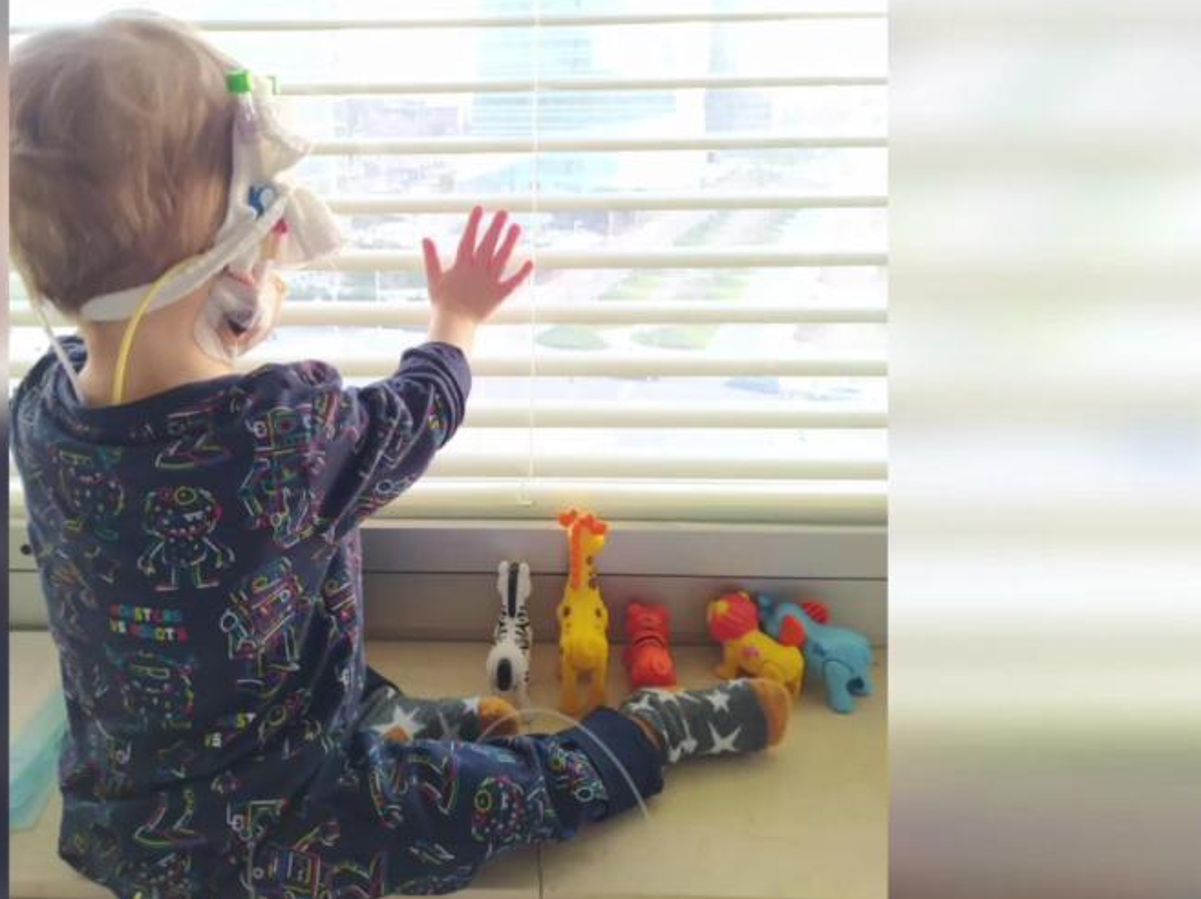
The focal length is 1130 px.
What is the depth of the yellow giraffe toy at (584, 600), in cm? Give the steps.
Opposite edges: (583, 510), (583, 715)
Actual size: about 19.7 cm
Apparent size = 715 - 510 = 205 px
Depth = focal length * actual size / apparent size = 1130 * 19.7 / 205 = 108.6 cm
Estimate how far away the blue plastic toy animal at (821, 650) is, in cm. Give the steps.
Opposite edges: (761, 594), (856, 708)
Actual size: about 14.4 cm
Apparent size = sqrt((856 - 761)^2 + (708 - 594)^2) = 148 px
Depth = focal length * actual size / apparent size = 1130 * 14.4 / 148 = 109.9 cm
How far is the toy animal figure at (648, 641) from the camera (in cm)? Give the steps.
Opposite edges: (642, 601), (653, 688)
Actual size: about 8.7 cm
Apparent size = sqrt((653 - 642)^2 + (688 - 601)^2) = 88 px
Depth = focal length * actual size / apparent size = 1130 * 8.7 / 88 = 111.7 cm
